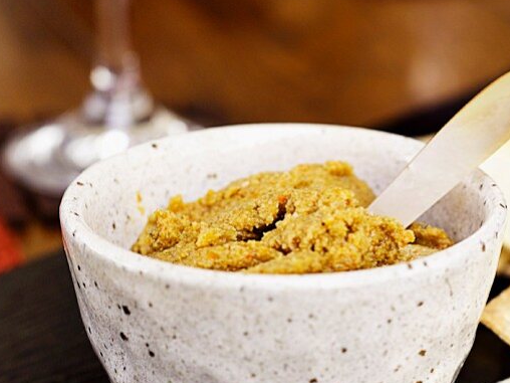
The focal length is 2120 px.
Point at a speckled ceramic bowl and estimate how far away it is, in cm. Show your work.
Position in the image: (276, 328)
Opposite edges: (73, 274), (468, 344)
Apparent size = √((468 − 73)² + (344 − 274)²) = 401 px
Physical size ≈ 9.3 cm
Depth = focal length × physical size ÷ apparent size = 2120 × 9.3 ÷ 401 = 49.2 cm
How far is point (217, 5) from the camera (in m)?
0.89
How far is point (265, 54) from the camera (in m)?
0.83
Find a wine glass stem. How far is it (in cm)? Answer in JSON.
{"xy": [114, 14], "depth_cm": 73.7}
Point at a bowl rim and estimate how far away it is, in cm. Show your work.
Position in the image: (261, 280)
Opposite edges: (62, 224), (503, 228)
Apparent size = √((503 − 62)² + (228 − 224)²) = 441 px
Physical size ≈ 10.0 cm
Depth = focal length × physical size ÷ apparent size = 2120 × 10.0 ÷ 441 = 48.1 cm
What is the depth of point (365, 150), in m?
0.56
